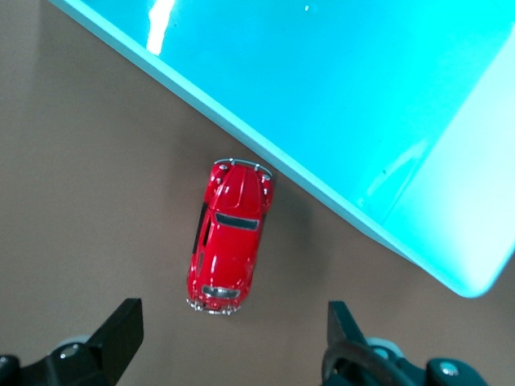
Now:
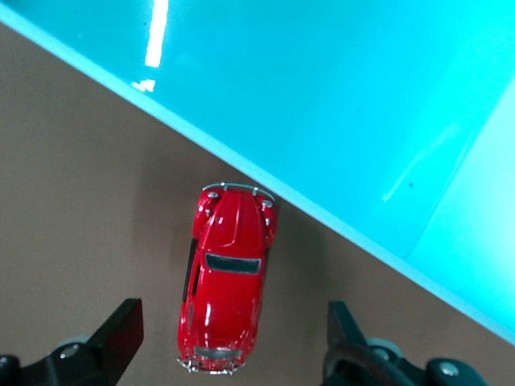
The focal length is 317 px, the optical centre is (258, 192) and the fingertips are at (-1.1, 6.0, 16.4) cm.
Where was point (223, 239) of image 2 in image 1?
[229, 202]
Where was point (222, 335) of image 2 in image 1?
[224, 280]
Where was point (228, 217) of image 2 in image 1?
[235, 185]
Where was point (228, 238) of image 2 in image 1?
[233, 202]
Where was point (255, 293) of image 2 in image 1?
[252, 246]
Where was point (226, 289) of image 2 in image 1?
[230, 241]
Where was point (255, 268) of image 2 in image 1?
[254, 226]
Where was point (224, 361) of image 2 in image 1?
[224, 300]
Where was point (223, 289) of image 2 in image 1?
[228, 241]
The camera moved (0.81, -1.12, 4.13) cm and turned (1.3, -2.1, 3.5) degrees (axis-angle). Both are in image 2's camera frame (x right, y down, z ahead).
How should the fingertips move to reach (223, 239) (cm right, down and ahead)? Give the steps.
Same point in image 1: (229, 202)
Lens distortion: small
Corrected for the turn = (229, 202) rotated by (-1.3, 2.1, -3.5) degrees = (242, 211)
Parallax in y = 211 − 239 = -28 px
Pixels from centre = 211 − 192 = 19 px
Depth = (focal length × move down − pixels from centre × move ahead) / parallax = (317 × (-1.12) − 19 × 4.13) / (-28) = (-355.04 − 78.47) / (-28) = -433.51 / (-28) = 15.5 cm
Right of the camera = (x − centre x) × depth / focal length = (223 − 258) × 15.5 / 317 = -1.7 cm
Down from the camera = (y − centre y) × depth / focal length = (239 − 192) × 15.5 / 317 = 2.3 cm
Offset = (right, down, depth) − fingertips = (-1.7, 2.3, 15.5) − (-1.1, 6.0, 16.4) = (-0.6, -3.7, -0.9) cm
Would the fingertips close on that exact spot? no
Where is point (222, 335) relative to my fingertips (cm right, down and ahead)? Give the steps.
Same point in image 1: (224, 280)
Lens distortion: small
Corrected for the turn = (224, 280) rotated by (-1.3, 2.1, -3.5) degrees = (241, 289)
Parallax in y = 289 − 335 = -46 px
Pixels from centre = 289 − 192 = 97 px
Depth = (focal length × move down − pixels from centre × move ahead) / parallax = (317 × (-1.12) − 97 × 4.13) / (-46) = (-355.04 − 400.61) / (-46) = -755.65 / (-46) = 16.4 cm
Right of the camera = (x − centre x) × depth / focal length = (222 − 258) × 16.4 / 317 = -1.9 cm
Down from the camera = (y − centre y) × depth / focal length = (335 − 192) × 16.4 / 317 = 7.4 cm
Offset = (right, down, depth) − fingertips = (-1.9, 7.4, 16.4) − (-1.1, 6.0, 16.4) = (-0.8, 1.4, 0.0) cm
Would the fingertips close on that exact spot? maybe
